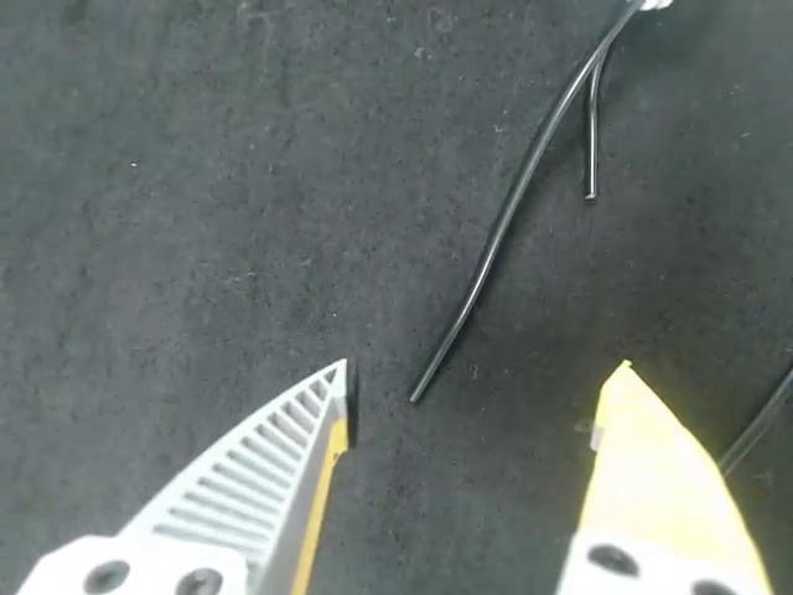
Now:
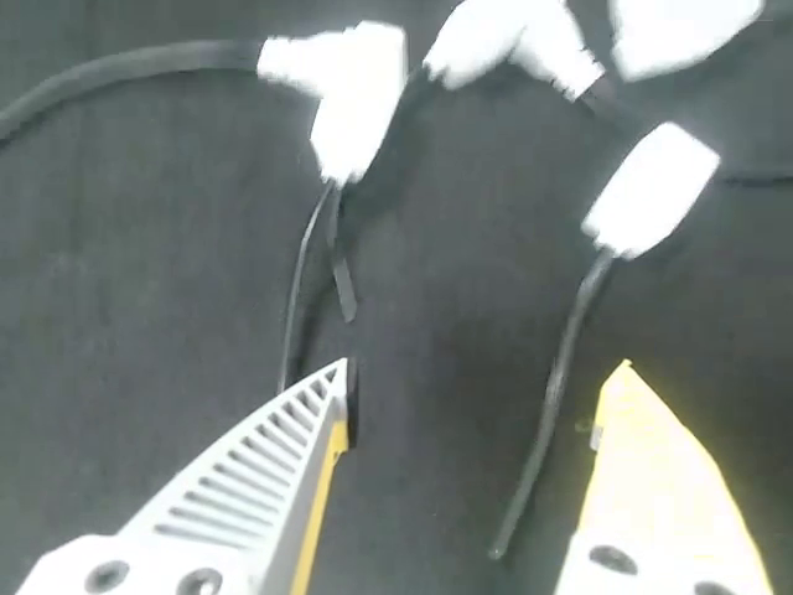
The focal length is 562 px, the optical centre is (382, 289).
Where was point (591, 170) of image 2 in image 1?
out of view
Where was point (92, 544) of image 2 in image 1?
on the gripper
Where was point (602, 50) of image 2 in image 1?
out of view
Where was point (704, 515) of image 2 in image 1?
on the gripper
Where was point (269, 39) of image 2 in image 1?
out of view
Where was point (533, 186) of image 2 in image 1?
out of view
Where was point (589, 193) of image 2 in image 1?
out of view
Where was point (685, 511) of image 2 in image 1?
on the gripper
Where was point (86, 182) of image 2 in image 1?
out of view
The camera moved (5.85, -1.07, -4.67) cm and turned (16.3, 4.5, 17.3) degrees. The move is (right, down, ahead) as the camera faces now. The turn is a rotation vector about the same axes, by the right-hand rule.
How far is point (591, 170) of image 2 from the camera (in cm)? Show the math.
In image 1: out of view, so can't triangulate
Estimated depth ≈ 26.5 cm
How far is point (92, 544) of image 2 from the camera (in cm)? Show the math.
In image 1: it moves with the camera, so can't triangulate
Estimated depth ≈ 7.3 cm
